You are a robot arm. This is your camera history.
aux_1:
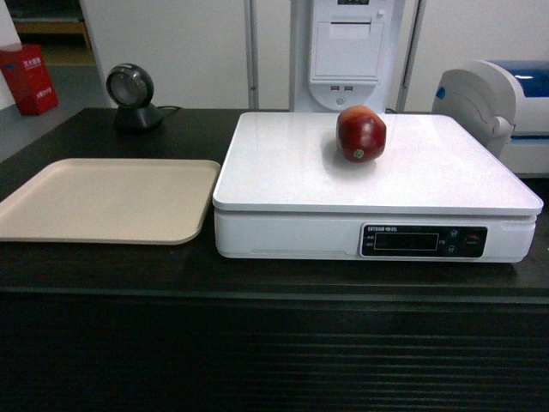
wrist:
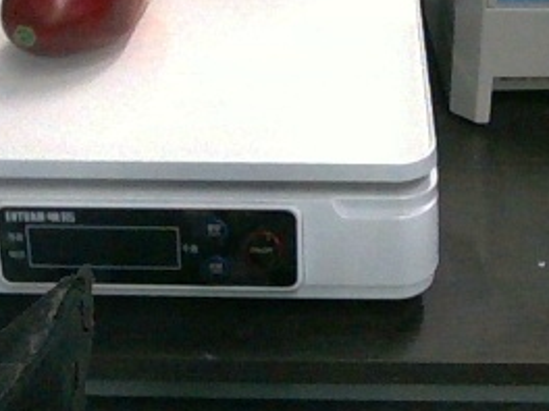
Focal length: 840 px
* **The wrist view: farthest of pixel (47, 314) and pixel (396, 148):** Pixel (396, 148)
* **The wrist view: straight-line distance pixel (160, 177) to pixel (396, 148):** 10cm
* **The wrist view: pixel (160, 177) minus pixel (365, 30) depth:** -10cm
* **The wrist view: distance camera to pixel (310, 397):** 39cm
